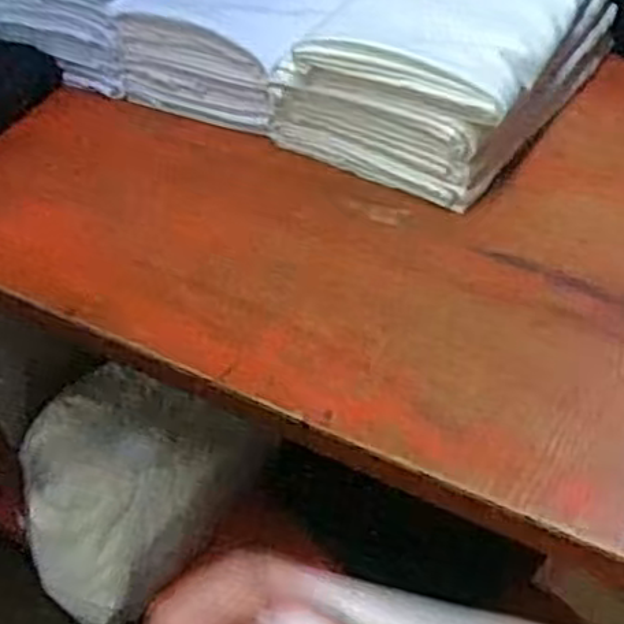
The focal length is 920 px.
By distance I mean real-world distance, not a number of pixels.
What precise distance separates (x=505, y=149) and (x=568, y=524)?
0.488m

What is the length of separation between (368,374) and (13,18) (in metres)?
0.784

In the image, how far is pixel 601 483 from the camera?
0.729 metres

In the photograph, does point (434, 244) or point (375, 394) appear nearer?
point (375, 394)

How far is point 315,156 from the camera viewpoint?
111.4cm

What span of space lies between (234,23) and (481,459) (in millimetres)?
647

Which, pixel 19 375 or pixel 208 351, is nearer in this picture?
pixel 208 351

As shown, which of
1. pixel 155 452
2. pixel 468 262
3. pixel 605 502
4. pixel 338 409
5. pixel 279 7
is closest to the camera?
pixel 605 502

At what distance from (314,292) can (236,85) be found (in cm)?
33.3

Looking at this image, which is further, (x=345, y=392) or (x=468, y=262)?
(x=468, y=262)

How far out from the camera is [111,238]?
106.9 centimetres

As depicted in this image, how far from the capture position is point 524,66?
97.3 cm

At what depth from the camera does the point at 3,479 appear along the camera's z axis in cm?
163.9

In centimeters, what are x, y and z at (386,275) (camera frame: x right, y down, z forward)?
(7.7, -3.8, 95.1)

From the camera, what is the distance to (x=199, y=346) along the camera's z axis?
0.898 metres

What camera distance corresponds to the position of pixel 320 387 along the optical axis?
2.782 feet

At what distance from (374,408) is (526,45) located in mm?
458

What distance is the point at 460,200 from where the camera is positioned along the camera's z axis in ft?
3.246

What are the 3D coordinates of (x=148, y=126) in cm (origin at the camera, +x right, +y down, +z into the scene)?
(-21.1, -24.1, 121.6)

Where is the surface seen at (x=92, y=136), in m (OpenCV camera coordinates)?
(-0.288, -0.233, 1.247)

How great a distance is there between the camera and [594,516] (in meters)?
0.706

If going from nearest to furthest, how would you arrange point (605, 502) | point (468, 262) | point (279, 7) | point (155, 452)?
point (605, 502) → point (468, 262) → point (279, 7) → point (155, 452)

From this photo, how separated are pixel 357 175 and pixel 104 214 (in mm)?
308
